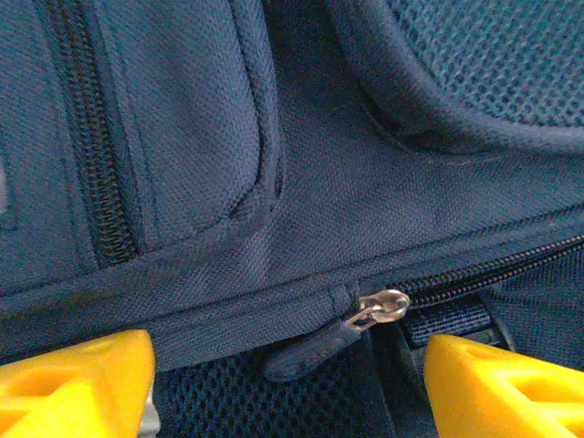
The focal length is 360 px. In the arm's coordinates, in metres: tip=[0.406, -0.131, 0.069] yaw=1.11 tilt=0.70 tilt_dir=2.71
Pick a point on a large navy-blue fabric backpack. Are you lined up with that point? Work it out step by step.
Large navy-blue fabric backpack: at (230, 172)
Going straight down, the gripper lands at: (289, 350)
Gap right in the picture ≈ -0.013 m
Gap up in the picture ≈ 0.039 m
Picture right, in the arm's axes = (cos(yaw), sin(yaw)) = (cos(1.11), sin(1.11)) = (0.445, 0.896)
Picture up, in the arm's axes = (-sin(yaw), cos(yaw)) = (-0.896, 0.445)
Move = gap right × picture right + gap up × picture up = -0.013 × (0.445, 0.896) + 0.039 × (-0.896, 0.445) = (-0.041, 0.006) m
Target = tip + move = (0.406, -0.131) + (-0.041, 0.006) = (0.365, -0.125) m
Length of the move = √((-0.041)² + 0.006²) = 0.041 m
Lined up (within 0.02 m)? 0.041 ≥ 0.02, so no
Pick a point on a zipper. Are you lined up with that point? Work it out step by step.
Zipper: at (110, 230)
Going straight down, the gripper lands at: (289, 350)
Gap right in the picture ≈ -0.042 m
Gap up in the picture ≈ 0.027 m
Picture right, in the arm's axes = (cos(yaw), sin(yaw)) = (cos(1.11), sin(1.11)) = (0.445, 0.896)
Picture up, in the arm's axes = (-sin(yaw), cos(yaw)) = (-0.896, 0.445)
Move = gap right × picture right + gap up × picture up = -0.042 × (0.445, 0.896) + 0.027 × (-0.896, 0.445) = (-0.043, -0.026) m
Target = tip + move = (0.406, -0.131) + (-0.043, -0.026) = (0.363, -0.157) m
Length of the move = √((-0.043)² + (-0.026)²) = 0.050 m
Lined up (within 0.02 m)? 0.050 ≥ 0.02, so no
